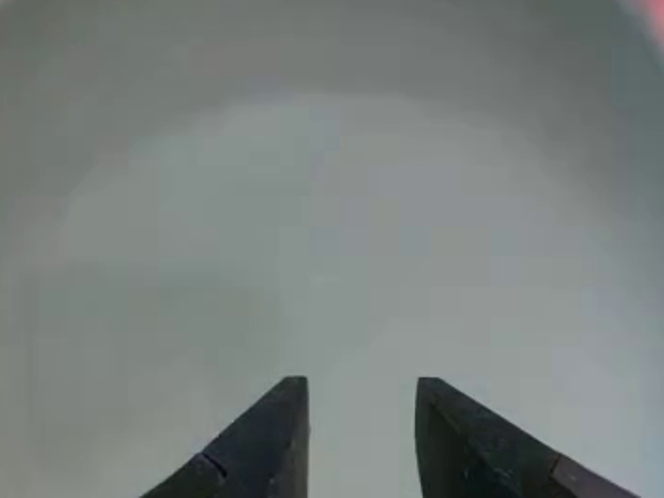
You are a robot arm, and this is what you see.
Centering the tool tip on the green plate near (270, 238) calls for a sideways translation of 21 mm left.
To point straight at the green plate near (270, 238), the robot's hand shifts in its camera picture up.
